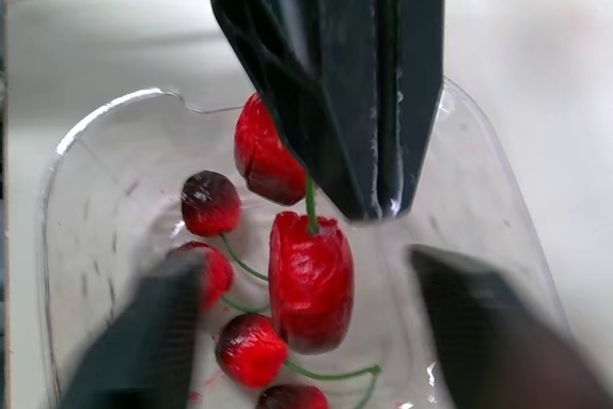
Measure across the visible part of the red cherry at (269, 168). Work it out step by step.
Real span ≈ 2.8 cm
Endpoints: (239, 118), (292, 204)
Apparent span = √((292 - 239)² + (204 - 118)²) = 101 px
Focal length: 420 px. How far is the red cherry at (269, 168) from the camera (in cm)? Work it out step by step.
Distance from the camera = focal length · real span / apparent span = 420 · 2.8 / 101 = 11.6 cm
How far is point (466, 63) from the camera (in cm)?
23.5
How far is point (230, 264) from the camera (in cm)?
20.2
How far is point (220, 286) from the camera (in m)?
0.191
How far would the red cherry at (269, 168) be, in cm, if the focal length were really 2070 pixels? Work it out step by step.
Distance from the camera = focal length · real span / apparent span = 2070 · 2.8 / 101 = 57.4 cm
